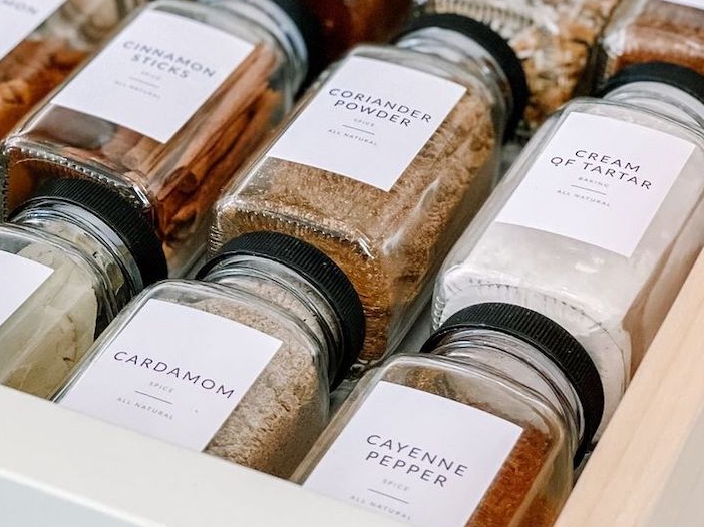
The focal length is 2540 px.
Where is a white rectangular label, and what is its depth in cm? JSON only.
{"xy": [172, 372], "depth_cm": 65.6}
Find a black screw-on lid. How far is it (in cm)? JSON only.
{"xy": [541, 342], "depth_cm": 67.3}
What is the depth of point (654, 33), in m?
0.788
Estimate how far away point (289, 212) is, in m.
0.722
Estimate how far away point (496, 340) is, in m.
0.679
